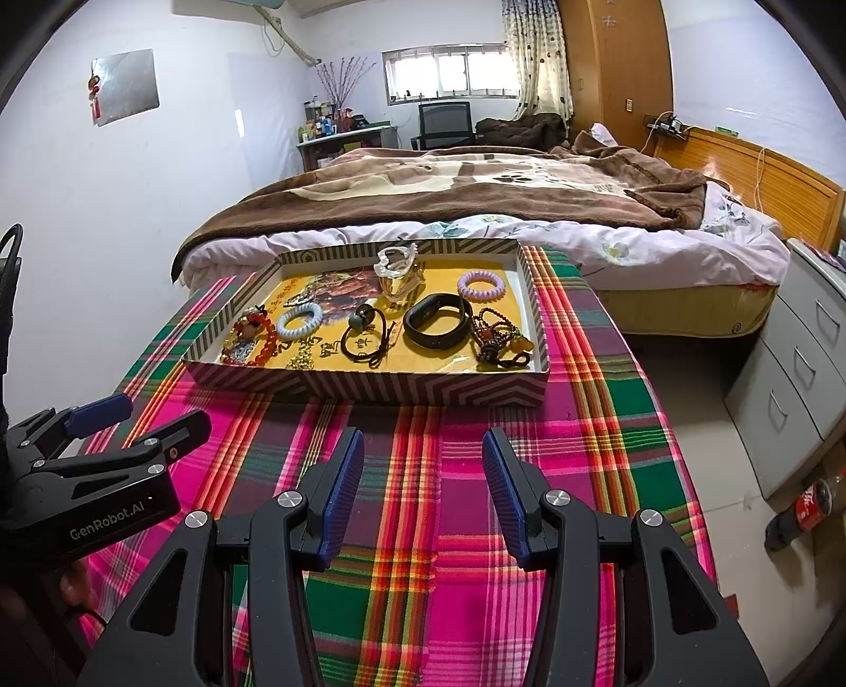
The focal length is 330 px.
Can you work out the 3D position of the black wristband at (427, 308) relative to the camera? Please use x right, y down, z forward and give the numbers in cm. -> (0.6, -4.1, 29.3)
